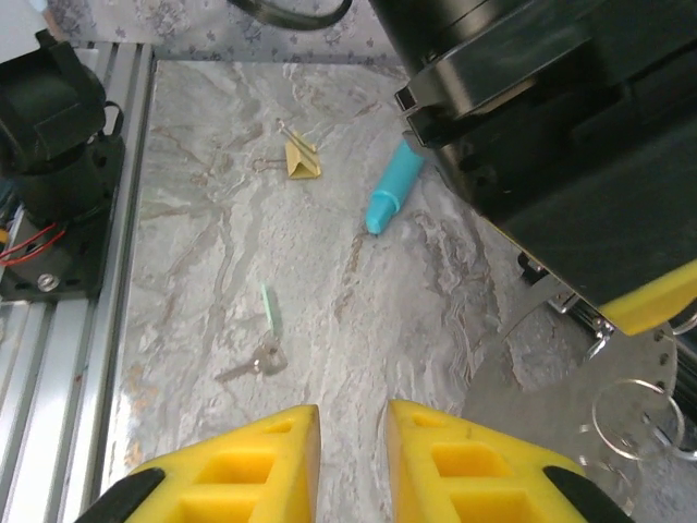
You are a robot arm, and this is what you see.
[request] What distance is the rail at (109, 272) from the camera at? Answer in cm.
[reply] 35.4
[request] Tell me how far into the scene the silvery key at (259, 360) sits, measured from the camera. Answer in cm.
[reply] 32.4
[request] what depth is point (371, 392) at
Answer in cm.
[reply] 32.0
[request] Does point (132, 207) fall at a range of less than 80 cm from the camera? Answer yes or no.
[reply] Yes.
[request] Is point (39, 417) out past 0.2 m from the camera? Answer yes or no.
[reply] Yes.
